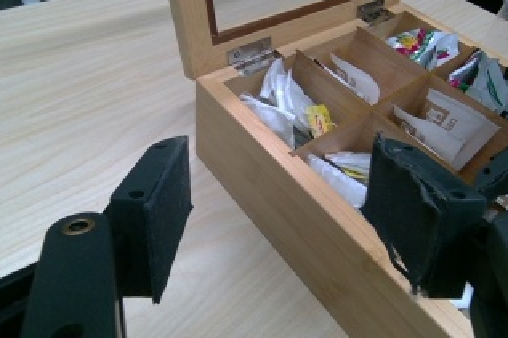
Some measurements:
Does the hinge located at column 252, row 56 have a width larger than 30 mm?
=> no
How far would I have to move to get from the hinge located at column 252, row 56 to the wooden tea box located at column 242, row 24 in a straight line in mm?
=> 22 mm
